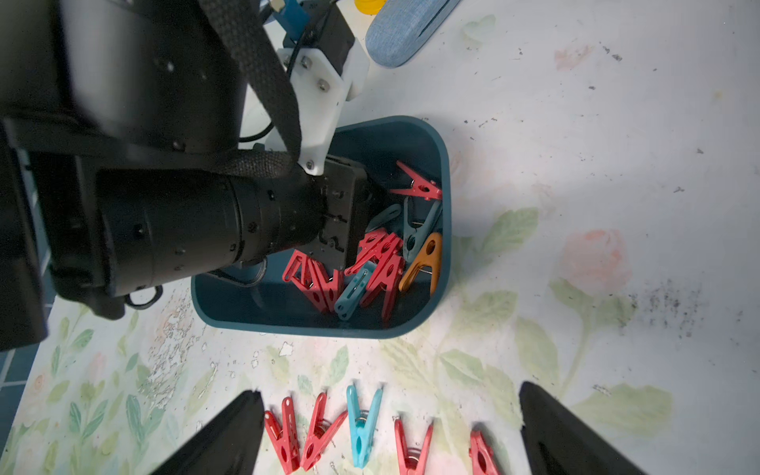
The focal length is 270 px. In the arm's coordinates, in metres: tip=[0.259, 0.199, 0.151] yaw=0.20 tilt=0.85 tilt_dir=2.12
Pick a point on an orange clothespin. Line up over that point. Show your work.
Orange clothespin: pixel (428, 258)
Spot straight below the gripper: (447, 366)
Error right in the image ≈ -0.007 m
Error up in the image ≈ 0.080 m
Image right, in the arm's axes = (cos(yaw), sin(yaw)) = (cos(0.20), sin(0.20)) = (0.980, 0.199)
Image up, in the arm's axes = (-sin(yaw), cos(yaw)) = (-0.199, 0.980)
Move = error right · image right + error up · image up = -0.007 · (0.980, 0.199) + 0.080 · (-0.199, 0.980) = (-0.023, 0.077) m
Target = tip + move = (0.259, 0.199) + (-0.023, 0.077) = (0.236, 0.276) m
Distance to move = √((-0.023)² + 0.077²) = 0.080 m
Lined up before the move (within 0.02 m)? 0.080 ≥ 0.02, so no
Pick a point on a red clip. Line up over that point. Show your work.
Red clip: pixel (318, 436)
Spot straight below the gripper: (447, 366)
Error right in the image ≈ -0.114 m
Error up in the image ≈ -0.057 m
Image right, in the arm's axes = (cos(yaw), sin(yaw)) = (cos(0.20), sin(0.20)) = (0.980, 0.199)
Image up, in the arm's axes = (-sin(yaw), cos(yaw)) = (-0.199, 0.980)
Move = error right · image right + error up · image up = -0.114 · (0.980, 0.199) + (-0.057) · (-0.199, 0.980) = (-0.100, -0.079) m
Target = tip + move = (0.259, 0.199) + (-0.100, -0.079) = (0.159, 0.120) m
Distance to move = √((-0.100)² + (-0.079)²) = 0.127 m
Lined up before the move (within 0.02 m)? 0.127 ≥ 0.02, so no
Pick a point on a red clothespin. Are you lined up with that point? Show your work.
Red clothespin: pixel (423, 189)
Spot straight below the gripper: (447, 366)
Error right in the image ≈ -0.012 m
Error up in the image ≈ 0.149 m
Image right, in the arm's axes = (cos(yaw), sin(yaw)) = (cos(0.20), sin(0.20)) = (0.980, 0.199)
Image up, in the arm's axes = (-sin(yaw), cos(yaw)) = (-0.199, 0.980)
Move = error right · image right + error up · image up = -0.012 · (0.980, 0.199) + 0.149 · (-0.199, 0.980) = (-0.041, 0.144) m
Target = tip + move = (0.259, 0.199) + (-0.041, 0.144) = (0.218, 0.343) m
Distance to move = √((-0.041)² + 0.144²) = 0.150 m
Lined up (within 0.02 m)? 0.150 ≥ 0.02, so no
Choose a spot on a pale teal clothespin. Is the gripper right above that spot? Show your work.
Pale teal clothespin: pixel (362, 426)
Spot straight below the gripper: (447, 366)
Error right in the image ≈ -0.073 m
Error up in the image ≈ -0.046 m
Image right, in the arm's axes = (cos(yaw), sin(yaw)) = (cos(0.20), sin(0.20)) = (0.980, 0.199)
Image up, in the arm's axes = (-sin(yaw), cos(yaw)) = (-0.199, 0.980)
Move = error right · image right + error up · image up = -0.073 · (0.980, 0.199) + (-0.046) · (-0.199, 0.980) = (-0.062, -0.060) m
Target = tip + move = (0.259, 0.199) + (-0.062, -0.060) = (0.197, 0.139) m
Distance to move = √((-0.062)² + (-0.060)²) = 0.086 m
Lined up (within 0.02 m)? 0.086 ≥ 0.02, so no
